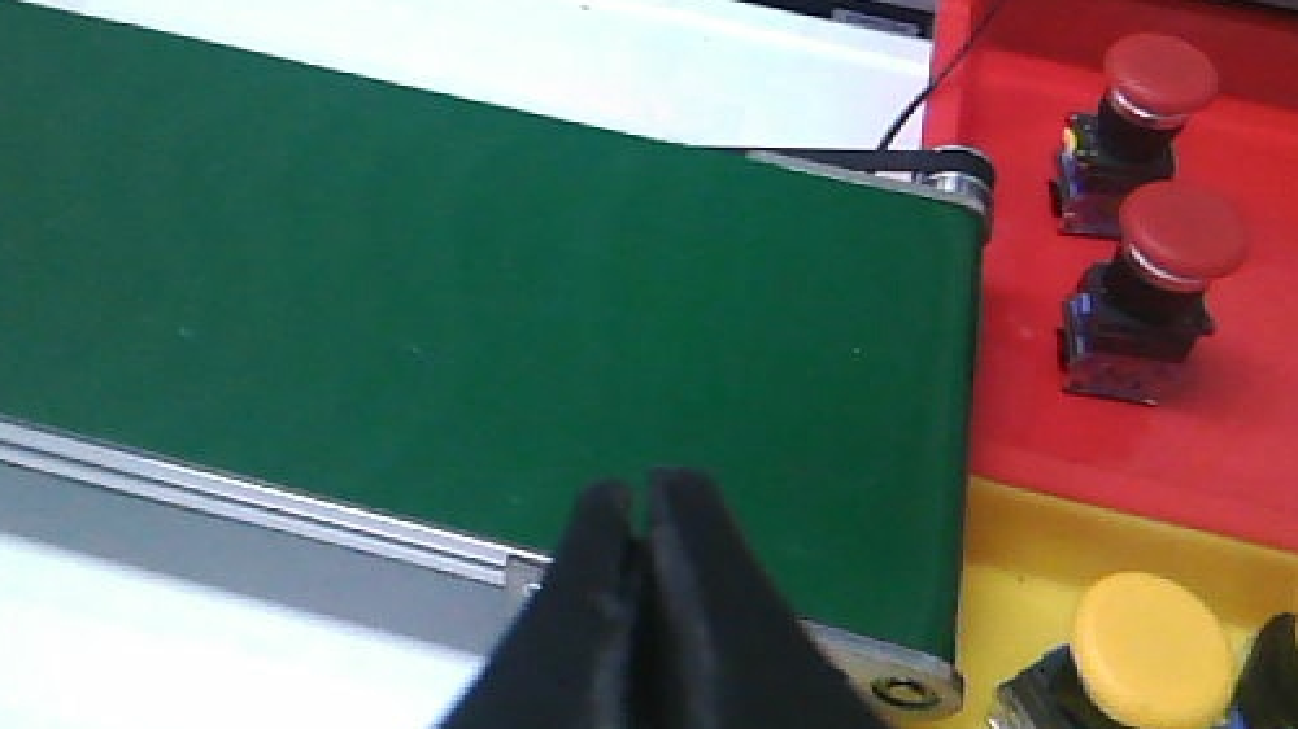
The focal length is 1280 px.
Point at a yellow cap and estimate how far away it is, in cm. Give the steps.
Position in the image: (1151, 649)
Edge pixels: (1134, 728), (1171, 582)
Apparent size = sqrt((1171 - 1134)^2 + (728 - 582)^2) = 151 px
Physical size: about 3.6 cm
Depth = focal length * physical size / apparent size = 1280 * 3.6 / 151 = 30.5 cm
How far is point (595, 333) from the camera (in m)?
0.357
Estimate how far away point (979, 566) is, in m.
0.392
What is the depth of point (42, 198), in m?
0.373
